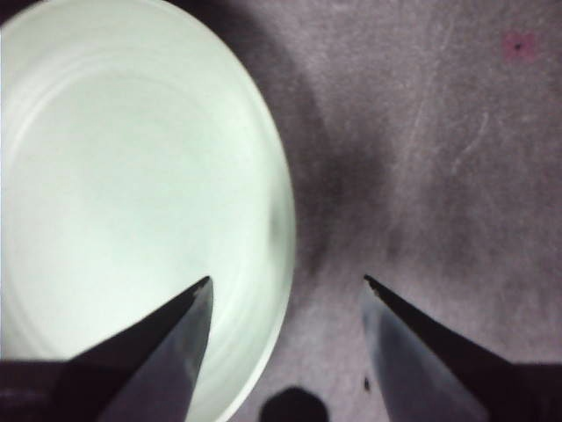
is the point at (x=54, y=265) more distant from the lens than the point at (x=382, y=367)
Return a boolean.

true

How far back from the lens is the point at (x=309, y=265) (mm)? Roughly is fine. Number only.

166

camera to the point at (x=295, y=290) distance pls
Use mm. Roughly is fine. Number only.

168

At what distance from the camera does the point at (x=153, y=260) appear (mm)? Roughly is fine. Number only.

189

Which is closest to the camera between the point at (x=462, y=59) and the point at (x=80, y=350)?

point at (x=462, y=59)

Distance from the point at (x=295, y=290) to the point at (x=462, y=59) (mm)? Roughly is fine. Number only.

111

